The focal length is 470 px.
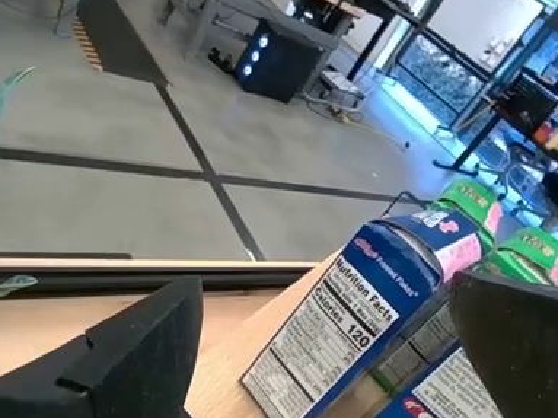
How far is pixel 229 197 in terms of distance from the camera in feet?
6.061

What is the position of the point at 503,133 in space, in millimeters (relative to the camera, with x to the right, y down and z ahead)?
(1561, -528, 3268)

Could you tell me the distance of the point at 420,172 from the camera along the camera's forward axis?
3.176 meters

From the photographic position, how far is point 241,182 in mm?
1966

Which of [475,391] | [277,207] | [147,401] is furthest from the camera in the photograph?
[277,207]

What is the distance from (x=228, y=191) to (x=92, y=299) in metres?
1.471

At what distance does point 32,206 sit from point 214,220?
0.600 m

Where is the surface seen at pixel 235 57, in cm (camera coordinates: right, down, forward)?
(-24.7, -85.1, 265.8)

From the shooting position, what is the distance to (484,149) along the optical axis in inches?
131.95

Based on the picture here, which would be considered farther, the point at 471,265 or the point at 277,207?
the point at 277,207

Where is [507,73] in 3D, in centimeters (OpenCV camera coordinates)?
(157.2, -93.2, 322.4)

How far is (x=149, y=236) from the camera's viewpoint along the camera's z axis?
150.4 cm

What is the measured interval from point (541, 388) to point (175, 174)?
72.85 inches

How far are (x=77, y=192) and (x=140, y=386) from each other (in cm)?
155.2

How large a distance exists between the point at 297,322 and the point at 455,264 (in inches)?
3.08

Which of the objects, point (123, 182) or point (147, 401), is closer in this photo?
point (147, 401)

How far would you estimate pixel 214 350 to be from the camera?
0.276 m

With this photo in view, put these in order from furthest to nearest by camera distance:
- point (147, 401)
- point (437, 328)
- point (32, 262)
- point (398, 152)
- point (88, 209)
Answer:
1. point (398, 152)
2. point (88, 209)
3. point (32, 262)
4. point (437, 328)
5. point (147, 401)

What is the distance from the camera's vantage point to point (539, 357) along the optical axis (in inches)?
2.84

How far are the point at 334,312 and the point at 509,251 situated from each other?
112 millimetres

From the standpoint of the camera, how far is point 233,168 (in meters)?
2.025

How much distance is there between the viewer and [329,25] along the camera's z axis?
8.728 feet
